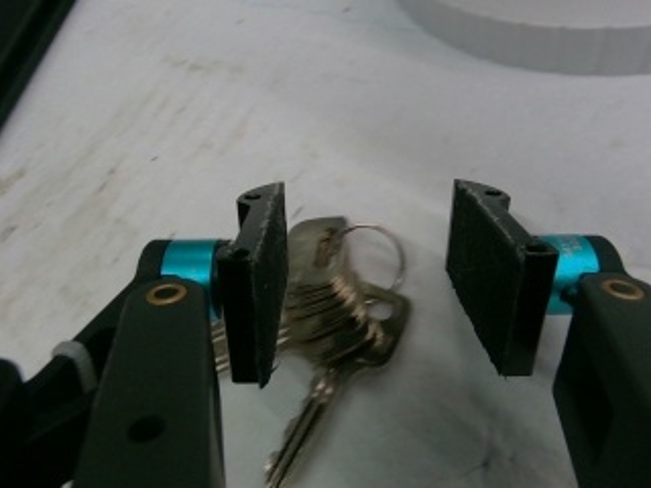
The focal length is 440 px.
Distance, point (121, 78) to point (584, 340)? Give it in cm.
Around 20.9 cm.

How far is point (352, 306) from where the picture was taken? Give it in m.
Around 0.110 m.

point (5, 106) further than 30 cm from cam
Nope.

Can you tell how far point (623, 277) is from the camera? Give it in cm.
Around 6.9 cm.

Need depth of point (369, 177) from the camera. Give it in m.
Around 0.129 m.

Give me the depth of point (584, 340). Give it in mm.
Around 63 mm.

